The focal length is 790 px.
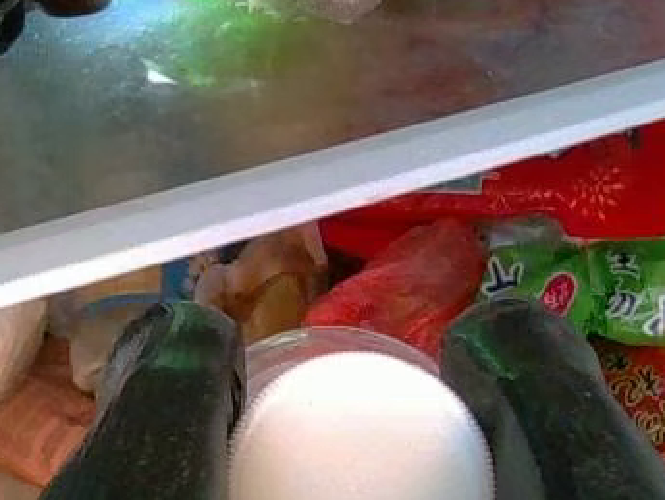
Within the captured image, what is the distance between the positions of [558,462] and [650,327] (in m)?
0.36

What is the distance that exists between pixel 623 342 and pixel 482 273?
0.09 meters

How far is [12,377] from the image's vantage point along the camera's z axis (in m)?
0.37

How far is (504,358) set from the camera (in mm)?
85

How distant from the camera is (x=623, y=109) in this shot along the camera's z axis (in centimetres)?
30.7

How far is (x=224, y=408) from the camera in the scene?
77 mm

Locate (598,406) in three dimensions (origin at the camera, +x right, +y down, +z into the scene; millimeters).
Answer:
(25, 15, 75)

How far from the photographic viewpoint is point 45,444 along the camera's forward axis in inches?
14.03

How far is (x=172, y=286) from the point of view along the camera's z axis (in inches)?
14.98

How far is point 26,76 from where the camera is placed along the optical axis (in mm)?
406

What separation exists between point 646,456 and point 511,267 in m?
0.34

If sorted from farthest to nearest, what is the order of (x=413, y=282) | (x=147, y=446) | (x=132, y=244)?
(x=413, y=282) > (x=132, y=244) > (x=147, y=446)

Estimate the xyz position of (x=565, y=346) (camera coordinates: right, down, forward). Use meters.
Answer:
(0.025, 0.011, 0.086)

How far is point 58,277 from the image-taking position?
0.777 ft

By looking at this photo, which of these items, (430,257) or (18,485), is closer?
(18,485)

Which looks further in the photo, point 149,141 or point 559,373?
point 149,141

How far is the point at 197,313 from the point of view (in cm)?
8.9

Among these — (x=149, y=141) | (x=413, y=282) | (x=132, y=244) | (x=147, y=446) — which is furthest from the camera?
(x=413, y=282)

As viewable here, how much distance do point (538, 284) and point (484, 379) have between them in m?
0.32

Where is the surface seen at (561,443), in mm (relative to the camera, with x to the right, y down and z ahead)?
(21, 18, 71)

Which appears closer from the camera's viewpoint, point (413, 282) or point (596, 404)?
point (596, 404)

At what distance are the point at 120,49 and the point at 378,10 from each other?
0.484ft
